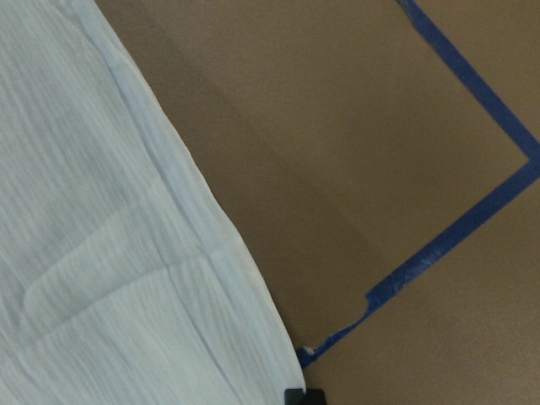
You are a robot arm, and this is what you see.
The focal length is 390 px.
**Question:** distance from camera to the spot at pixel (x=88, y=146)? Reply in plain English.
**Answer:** From the lens, the spot at pixel (x=88, y=146) is about 21.7 cm away.

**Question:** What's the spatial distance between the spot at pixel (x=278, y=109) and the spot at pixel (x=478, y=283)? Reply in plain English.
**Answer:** Between the spot at pixel (x=278, y=109) and the spot at pixel (x=478, y=283), the distance is 14.3 cm.

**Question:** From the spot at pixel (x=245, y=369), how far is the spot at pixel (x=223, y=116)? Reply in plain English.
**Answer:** distance from the spot at pixel (x=245, y=369) to the spot at pixel (x=223, y=116) is roughly 13.6 cm

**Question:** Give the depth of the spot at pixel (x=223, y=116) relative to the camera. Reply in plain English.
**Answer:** The z-distance from the camera to the spot at pixel (x=223, y=116) is 22.1 cm.

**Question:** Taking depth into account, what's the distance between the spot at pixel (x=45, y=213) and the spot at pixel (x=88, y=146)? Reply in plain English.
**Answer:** distance from the spot at pixel (x=45, y=213) to the spot at pixel (x=88, y=146) is roughly 4.4 cm

